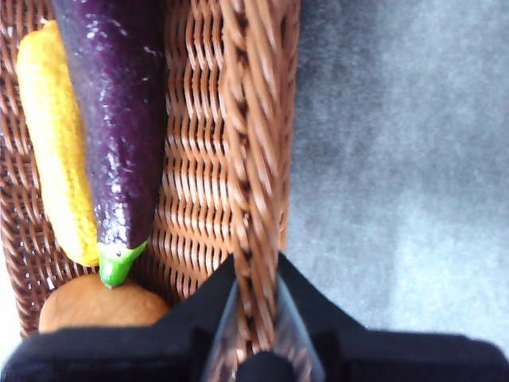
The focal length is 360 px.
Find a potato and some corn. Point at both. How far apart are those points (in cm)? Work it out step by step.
Potato: at (99, 305), depth ≈ 17.8 cm
Corn: at (60, 159), depth ≈ 16.9 cm
Gap across the image ≈ 7.3 cm
Depth gap = 17.8 − 16.9 = 0.9 cm
Total distance = √(gap across the image² + depth gap²) = √(7.3² + 0.9²) = 7.4 cm
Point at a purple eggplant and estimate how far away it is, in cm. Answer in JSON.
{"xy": [120, 135], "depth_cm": 14.6}
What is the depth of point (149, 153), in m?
0.15
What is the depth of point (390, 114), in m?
0.13
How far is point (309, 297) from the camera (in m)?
0.10
